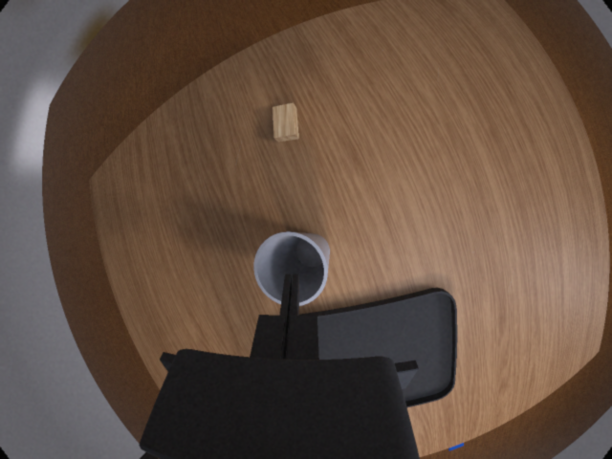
At what distance from the camera does the tray at (x=399, y=338) appear?
(A) 0.42 metres
(B) 0.29 metres
-> (B)
Work out how far the block at (x=285, y=122) is from the camera's viewpoint.
(A) 0.61 metres
(B) 1.29 metres
(C) 2.76 metres
(D) 0.28 metres
-> (D)
Can you measure the cup at (x=293, y=262) to pixel (x=329, y=267)?
(A) 0.03 metres
(B) 0.05 metres
-> (B)
Range to the cup at (x=293, y=262)?
(A) 0.08 metres
(B) 0.12 metres
(C) 0.19 metres
(D) 0.29 metres
-> (D)
Now find how far the tray at (x=399, y=338) is from pixel (x=564, y=266).
(A) 0.18 metres
(B) 0.33 metres
-> (B)
Pixel (x=531, y=273) is how far from the block at (x=285, y=122)?
(A) 0.73 metres
(B) 0.43 metres
(C) 0.26 metres
-> (B)
From the camera, how far is pixel (x=329, y=267)?
(A) 0.64 metres
(B) 0.30 metres
-> (B)
How far apart are pixel (x=470, y=362) and pixel (x=401, y=158) in real space, point to point?
(A) 1.14 metres
(B) 0.34 metres
(C) 0.76 metres
(D) 0.51 metres
-> (B)
